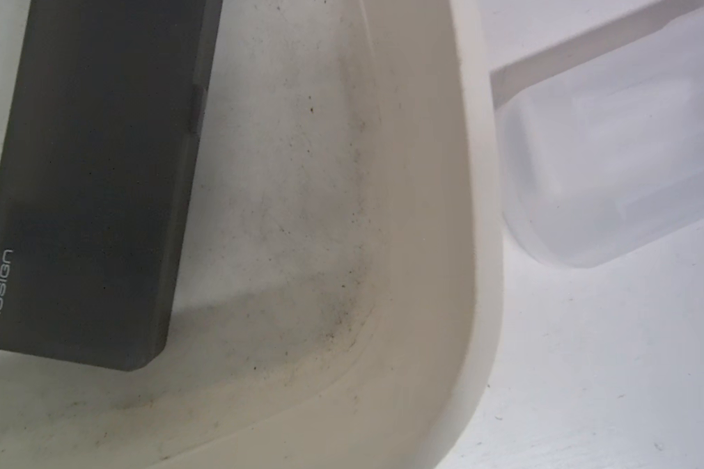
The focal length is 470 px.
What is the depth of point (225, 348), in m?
0.20
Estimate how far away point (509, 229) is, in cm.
20.3
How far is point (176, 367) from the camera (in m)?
0.20
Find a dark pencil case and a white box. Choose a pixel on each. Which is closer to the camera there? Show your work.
Dark pencil case: pixel (106, 104), depth ≈ 17.6 cm
White box: pixel (478, 177), depth ≈ 12.7 cm
Depths: 12.7 < 17.6
Answer: white box
